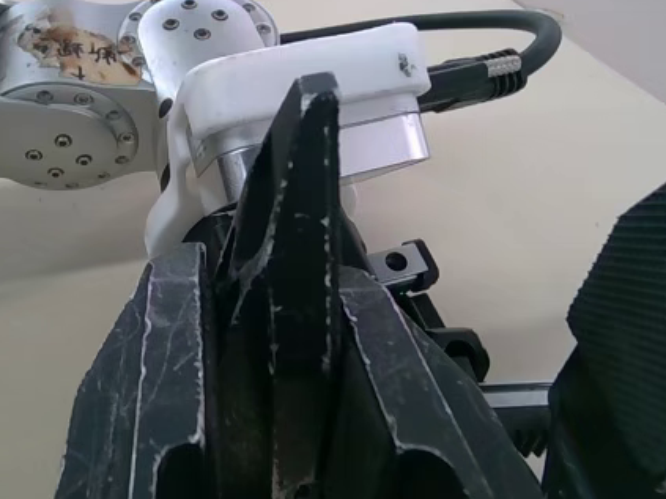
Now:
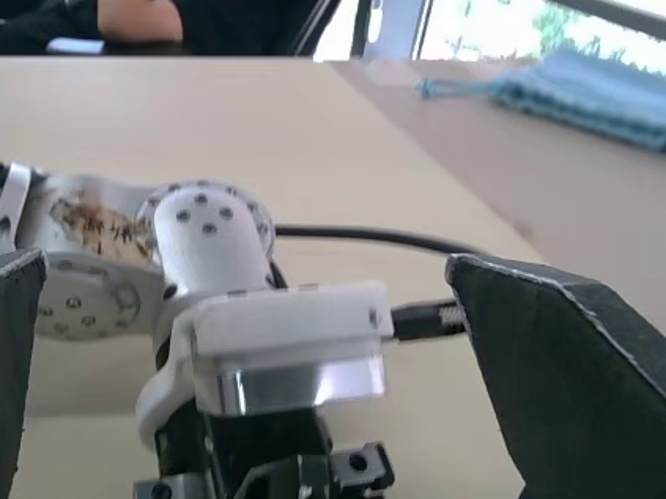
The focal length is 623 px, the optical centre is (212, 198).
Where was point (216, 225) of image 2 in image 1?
[209, 29]
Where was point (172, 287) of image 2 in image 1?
[167, 101]
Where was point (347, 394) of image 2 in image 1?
[379, 163]
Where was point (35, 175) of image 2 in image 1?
out of view
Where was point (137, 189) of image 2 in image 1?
[116, 7]
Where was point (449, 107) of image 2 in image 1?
out of view
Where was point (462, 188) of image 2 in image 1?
out of view
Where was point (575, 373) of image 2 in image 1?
on the gripper
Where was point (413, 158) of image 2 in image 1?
out of view
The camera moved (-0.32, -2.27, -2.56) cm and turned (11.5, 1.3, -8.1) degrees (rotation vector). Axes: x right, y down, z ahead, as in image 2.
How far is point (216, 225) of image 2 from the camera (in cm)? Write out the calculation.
Same point in image 1: (209, 29)
Lens distortion: small
Without the rotation = (209, 29) rotated by (-11.5, -1.3, 8.1) degrees = (210, 158)
Disparity in y = 158 - 225 = -67 px
Pixels from centre = 158 - 198 = -40 px
Depth = (focal length × move down - pixels from centre × move ahead) / disparity = (623 × (-2.27) - (-40) × (-2.56)) / (-67) = (-1414.21 - 102.4) / (-67) = -1516.61 / (-67) = 22.6 cm
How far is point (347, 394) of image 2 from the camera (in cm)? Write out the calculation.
Same point in image 1: (379, 163)
Lens distortion: small
Without the rotation = (379, 163) rotated by (-11.5, -1.3, 8.1) degrees = (360, 311)
Disparity in y = 311 - 394 = -83 px
Pixels from centre = 311 - 198 = 113 px
Depth = (focal length × move down - pixels from centre × move ahead) / disparity = (623 × (-2.27) - 113 × (-2.56)) / (-83) = (-1414.21 - (-289.28)) / (-83) = -1124.93 / (-83) = 13.6 cm
